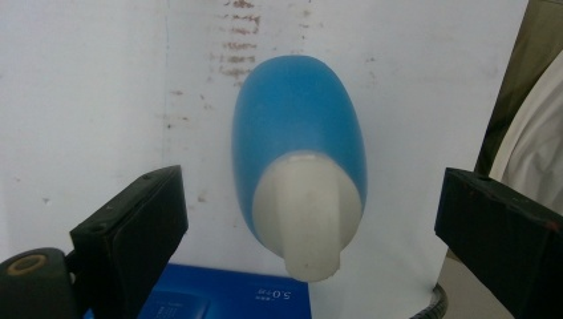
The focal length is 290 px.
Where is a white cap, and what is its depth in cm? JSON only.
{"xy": [307, 202], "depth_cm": 7.8}
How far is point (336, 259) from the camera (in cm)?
7.9
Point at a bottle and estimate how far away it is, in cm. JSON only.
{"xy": [298, 142], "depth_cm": 9.3}
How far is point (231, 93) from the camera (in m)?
0.258
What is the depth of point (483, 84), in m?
0.263
